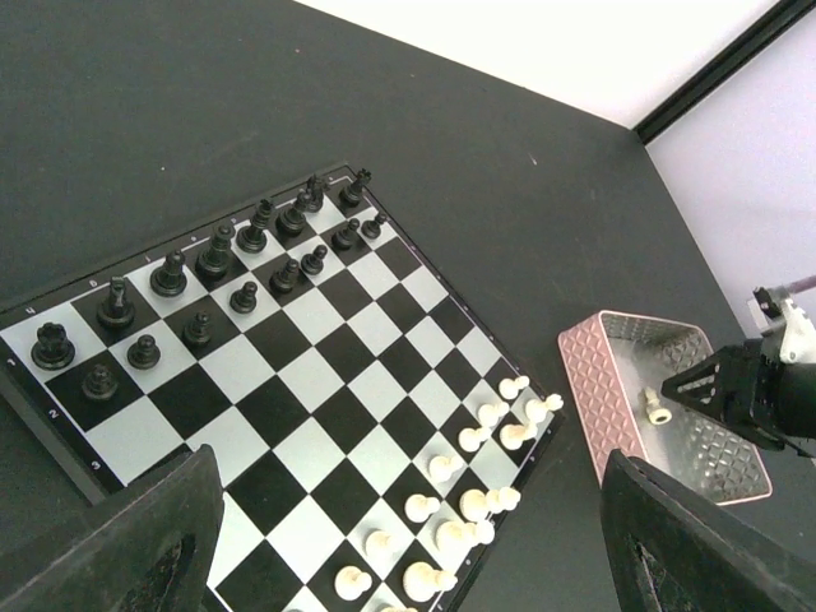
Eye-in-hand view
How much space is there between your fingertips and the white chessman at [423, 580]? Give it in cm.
Approx. 21.3 cm

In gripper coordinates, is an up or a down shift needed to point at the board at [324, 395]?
Down

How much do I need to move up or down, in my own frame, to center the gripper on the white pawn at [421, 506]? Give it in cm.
Down by 16.2 cm

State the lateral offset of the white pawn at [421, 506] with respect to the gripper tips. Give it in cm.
Right by 0.4 cm

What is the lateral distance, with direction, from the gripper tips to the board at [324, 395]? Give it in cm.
Left by 5.6 cm

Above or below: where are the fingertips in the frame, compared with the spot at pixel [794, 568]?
Above

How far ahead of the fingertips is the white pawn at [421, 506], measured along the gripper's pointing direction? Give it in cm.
Approx. 14.4 cm

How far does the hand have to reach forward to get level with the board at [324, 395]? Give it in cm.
Approx. 18.1 cm

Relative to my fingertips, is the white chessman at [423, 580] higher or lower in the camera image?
Lower

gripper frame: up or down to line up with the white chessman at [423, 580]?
Down

